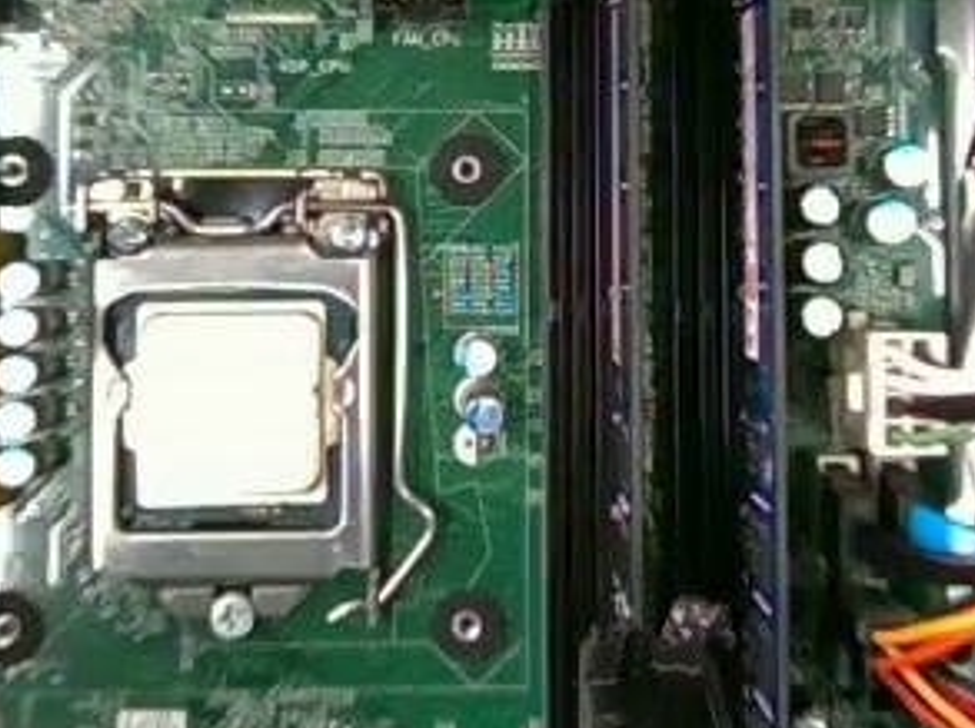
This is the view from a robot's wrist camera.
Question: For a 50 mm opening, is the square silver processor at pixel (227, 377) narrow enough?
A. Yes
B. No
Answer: A

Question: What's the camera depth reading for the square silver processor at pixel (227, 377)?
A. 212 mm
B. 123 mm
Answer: A

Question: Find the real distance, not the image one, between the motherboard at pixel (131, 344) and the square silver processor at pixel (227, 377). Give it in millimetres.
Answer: 17 mm

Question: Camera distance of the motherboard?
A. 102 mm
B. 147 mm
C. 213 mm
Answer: C

